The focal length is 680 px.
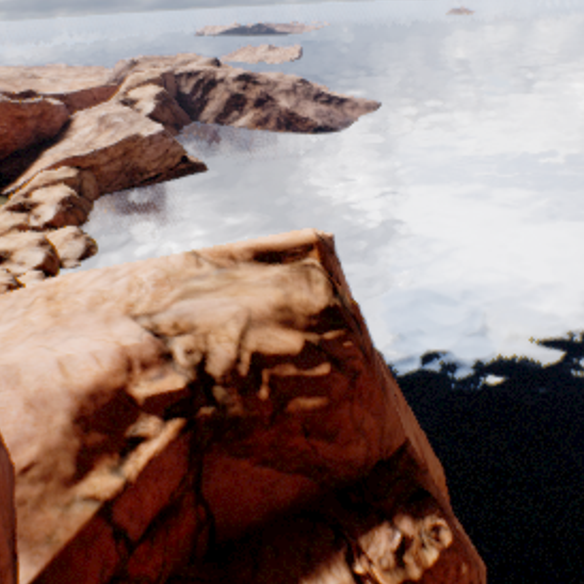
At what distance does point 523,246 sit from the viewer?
69.9 meters

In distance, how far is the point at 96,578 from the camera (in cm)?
1332

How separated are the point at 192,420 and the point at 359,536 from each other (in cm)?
483

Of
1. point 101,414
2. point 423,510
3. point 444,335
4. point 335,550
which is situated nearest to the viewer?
point 101,414

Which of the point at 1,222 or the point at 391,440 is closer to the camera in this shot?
the point at 391,440

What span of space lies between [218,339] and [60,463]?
5.22 metres

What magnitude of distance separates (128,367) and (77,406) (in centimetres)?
160

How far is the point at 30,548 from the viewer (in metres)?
12.8

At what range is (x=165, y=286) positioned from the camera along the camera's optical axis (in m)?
20.1

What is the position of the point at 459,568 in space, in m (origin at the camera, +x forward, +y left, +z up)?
(17.59, -3.91, -6.30)

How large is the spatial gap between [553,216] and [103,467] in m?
71.7

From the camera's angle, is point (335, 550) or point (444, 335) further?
point (444, 335)

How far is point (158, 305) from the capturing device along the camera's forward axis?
19185 millimetres

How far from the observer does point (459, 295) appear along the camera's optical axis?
200 ft

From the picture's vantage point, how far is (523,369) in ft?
167

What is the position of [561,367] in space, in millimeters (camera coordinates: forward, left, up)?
(50901, -19173, -4998)

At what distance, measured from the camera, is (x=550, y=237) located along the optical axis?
235 feet

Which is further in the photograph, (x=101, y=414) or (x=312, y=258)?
(x=312, y=258)

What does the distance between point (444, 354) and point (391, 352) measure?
3916mm

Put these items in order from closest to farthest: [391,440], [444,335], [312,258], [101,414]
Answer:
[101,414] → [391,440] → [312,258] → [444,335]

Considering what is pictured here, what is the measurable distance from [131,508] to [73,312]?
6.23 meters

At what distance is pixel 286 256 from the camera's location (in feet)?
72.4

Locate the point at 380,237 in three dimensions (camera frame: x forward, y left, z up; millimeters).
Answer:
(73109, -9381, 6123)
